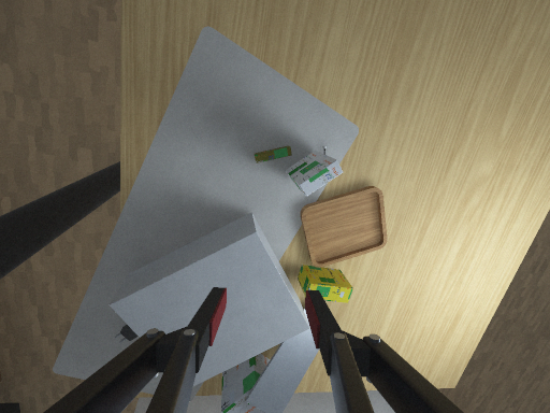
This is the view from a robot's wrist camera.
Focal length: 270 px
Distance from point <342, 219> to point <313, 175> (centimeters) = 16
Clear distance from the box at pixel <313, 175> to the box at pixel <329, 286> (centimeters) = 16
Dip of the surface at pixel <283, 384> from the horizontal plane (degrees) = 27
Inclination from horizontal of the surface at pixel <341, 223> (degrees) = 0
